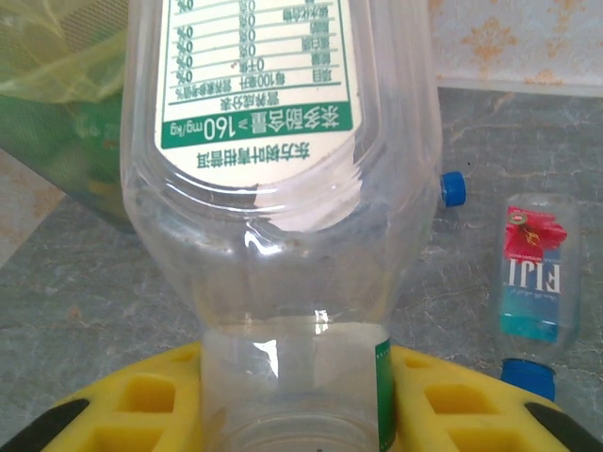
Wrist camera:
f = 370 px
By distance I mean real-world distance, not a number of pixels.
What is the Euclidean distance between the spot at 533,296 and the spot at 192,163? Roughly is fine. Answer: 26 centimeters
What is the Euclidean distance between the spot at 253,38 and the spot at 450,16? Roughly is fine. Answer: 47 centimeters
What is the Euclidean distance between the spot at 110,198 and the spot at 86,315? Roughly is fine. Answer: 13 centimeters
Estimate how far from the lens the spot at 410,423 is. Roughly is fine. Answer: 6 centimeters
